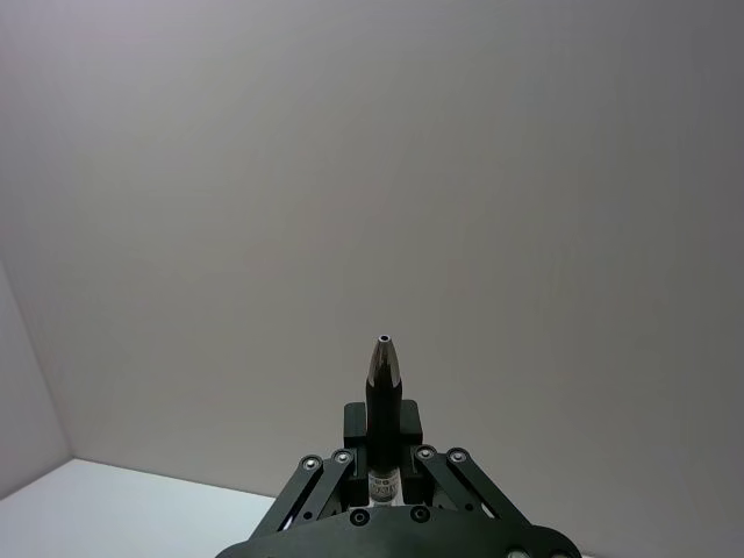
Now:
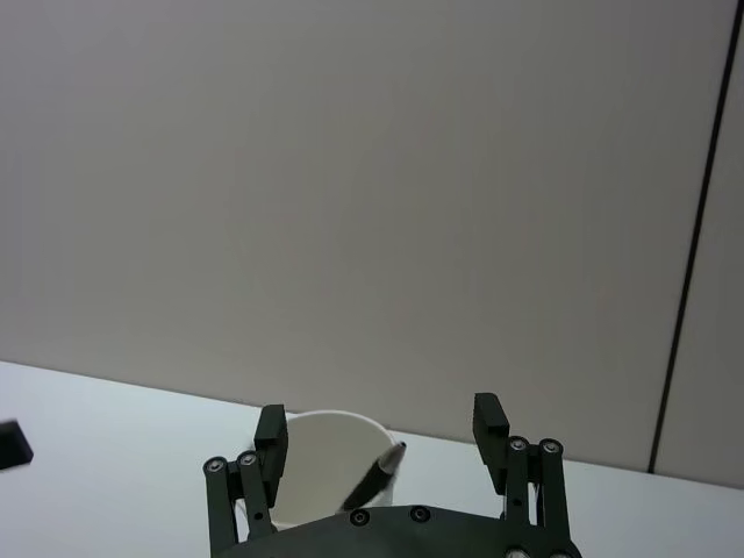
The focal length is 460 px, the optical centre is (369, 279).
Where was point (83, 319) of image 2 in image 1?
[212, 436]
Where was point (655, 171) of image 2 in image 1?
[740, 284]
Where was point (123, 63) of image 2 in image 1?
[238, 229]
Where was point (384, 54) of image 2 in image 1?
[454, 204]
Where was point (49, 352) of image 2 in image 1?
[185, 465]
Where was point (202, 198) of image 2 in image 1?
[308, 331]
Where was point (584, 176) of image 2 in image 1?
[664, 293]
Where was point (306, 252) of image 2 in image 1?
[403, 374]
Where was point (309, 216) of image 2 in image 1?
[403, 343]
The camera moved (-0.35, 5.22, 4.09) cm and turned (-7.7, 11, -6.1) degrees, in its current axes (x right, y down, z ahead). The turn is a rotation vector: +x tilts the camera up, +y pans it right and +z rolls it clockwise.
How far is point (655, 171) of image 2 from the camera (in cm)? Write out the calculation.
Match in image 1: (740, 284)
Lens distortion: small
Corrected for the turn = (740, 284) rotated by (7.7, -11, 6.1) degrees = (614, 256)
Shift in y = 256 − 171 = 85 px
Pixels from centre = 256 − 279 = -23 px
Depth = (focal length × move down − pixels from centre × move ahead) / shift = (460 × 5.22 − (-23) × 4.09) / 85 = (2401.2 − (-94.07)) / 85 = 2495.27 / 85 = 29.4 cm
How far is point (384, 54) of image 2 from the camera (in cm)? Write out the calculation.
Match in image 1: (454, 204)
Lens distortion: small
Corrected for the turn = (454, 204) rotated by (7.7, -11, 6.1) degrees = (377, 146)
Shift in y = 146 − 54 = 92 px
Pixels from centre = 146 − 279 = -133 px
Depth = (focal length × move down − pixels from centre × move ahead) / shift = (460 × 5.22 − (-133) × 4.09) / 92 = (2401.2 − (-543.97)) / 92 = 2945.17 / 92 = 32.0 cm
